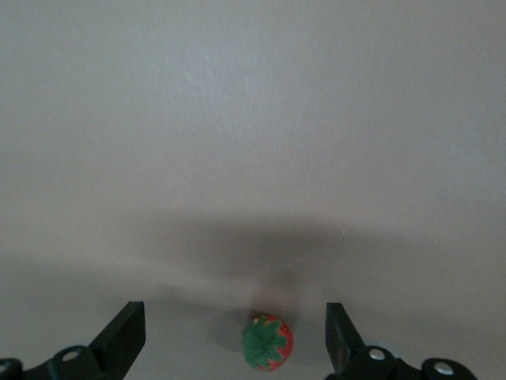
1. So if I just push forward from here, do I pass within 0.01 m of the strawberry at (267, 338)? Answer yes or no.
no
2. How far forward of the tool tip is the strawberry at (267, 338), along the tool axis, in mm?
11 mm
